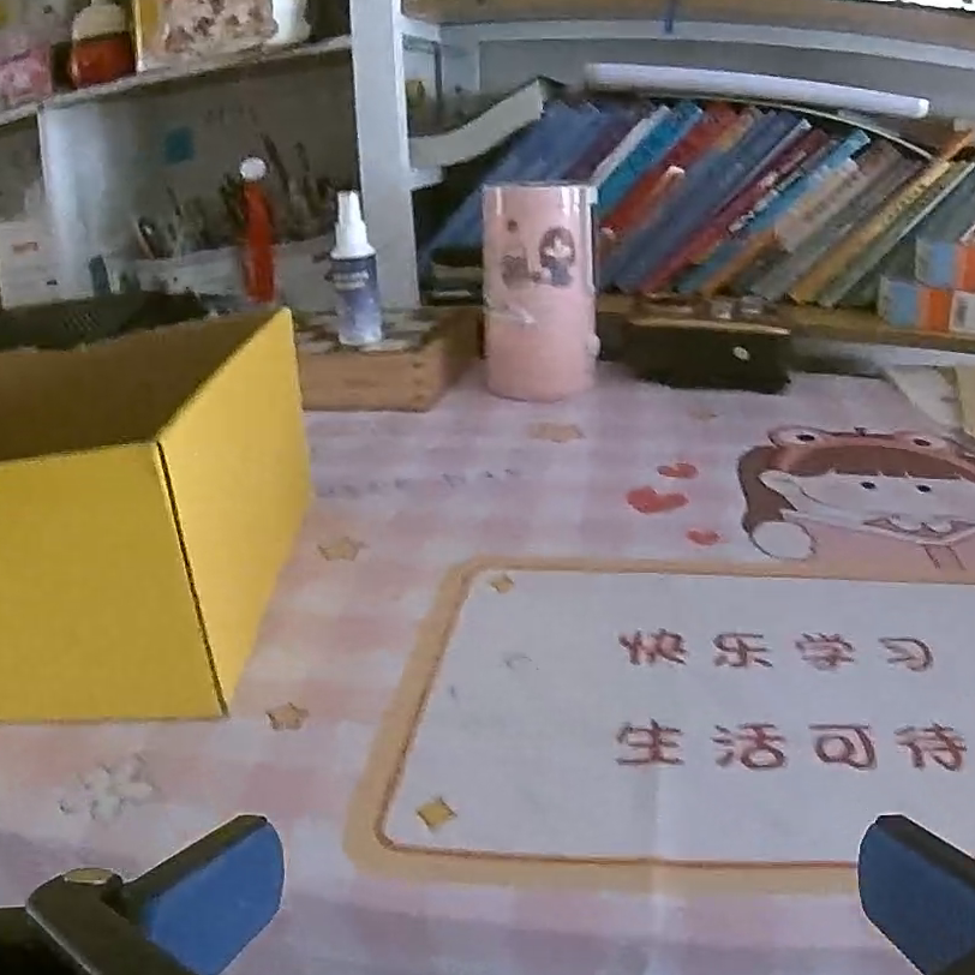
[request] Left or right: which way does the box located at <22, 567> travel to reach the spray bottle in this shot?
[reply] Right
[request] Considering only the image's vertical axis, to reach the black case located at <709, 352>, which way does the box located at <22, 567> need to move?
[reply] Up
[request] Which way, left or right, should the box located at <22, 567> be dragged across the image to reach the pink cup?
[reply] Right
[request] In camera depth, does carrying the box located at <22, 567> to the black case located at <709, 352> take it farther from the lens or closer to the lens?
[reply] Farther
